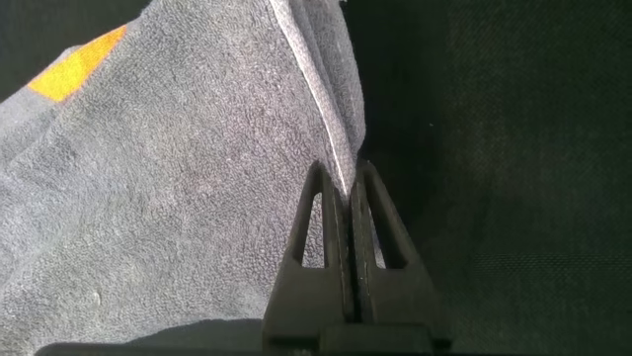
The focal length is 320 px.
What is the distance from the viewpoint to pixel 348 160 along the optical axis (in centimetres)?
13.7

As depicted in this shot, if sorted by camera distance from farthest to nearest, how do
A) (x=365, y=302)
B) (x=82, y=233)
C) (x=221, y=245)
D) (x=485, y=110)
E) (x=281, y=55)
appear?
(x=82, y=233) → (x=221, y=245) → (x=281, y=55) → (x=485, y=110) → (x=365, y=302)

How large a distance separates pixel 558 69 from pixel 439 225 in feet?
0.291

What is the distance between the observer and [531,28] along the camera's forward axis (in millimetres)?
143

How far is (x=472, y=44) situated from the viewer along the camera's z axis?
0.494ft

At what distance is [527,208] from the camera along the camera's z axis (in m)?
0.153

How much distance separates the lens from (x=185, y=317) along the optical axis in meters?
0.229

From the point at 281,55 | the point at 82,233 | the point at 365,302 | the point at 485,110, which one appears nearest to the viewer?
the point at 365,302

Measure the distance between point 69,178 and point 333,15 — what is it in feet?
0.740

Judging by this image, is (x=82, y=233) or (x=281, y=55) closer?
(x=281, y=55)

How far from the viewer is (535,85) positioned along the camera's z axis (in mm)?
146

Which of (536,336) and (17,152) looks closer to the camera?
(536,336)

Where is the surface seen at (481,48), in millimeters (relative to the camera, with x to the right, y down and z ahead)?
(79, -62, 150)

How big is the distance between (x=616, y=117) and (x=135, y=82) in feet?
0.862

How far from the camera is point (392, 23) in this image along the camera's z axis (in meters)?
0.156

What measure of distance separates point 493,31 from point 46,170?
309 mm

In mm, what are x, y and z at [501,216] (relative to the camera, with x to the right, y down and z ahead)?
(92, 17, 157)

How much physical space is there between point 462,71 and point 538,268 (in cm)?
10.3

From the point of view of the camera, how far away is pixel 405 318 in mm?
82

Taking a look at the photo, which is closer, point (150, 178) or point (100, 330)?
point (150, 178)

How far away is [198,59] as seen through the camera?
0.639 feet

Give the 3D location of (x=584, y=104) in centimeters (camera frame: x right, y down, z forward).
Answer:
(12.1, -3.5, 14.2)

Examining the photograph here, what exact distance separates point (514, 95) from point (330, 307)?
5.20 inches
